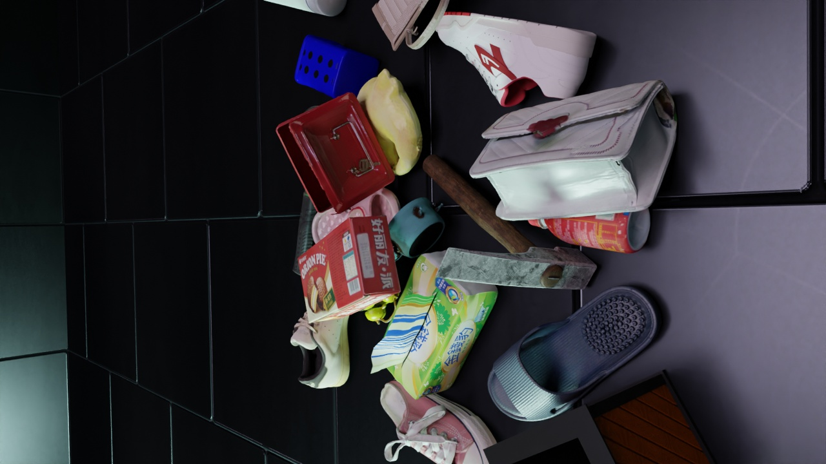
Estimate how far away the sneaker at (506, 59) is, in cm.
75.8
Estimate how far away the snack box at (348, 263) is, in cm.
89.6
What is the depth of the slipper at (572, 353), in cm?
70.7
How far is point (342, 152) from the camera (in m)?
0.86
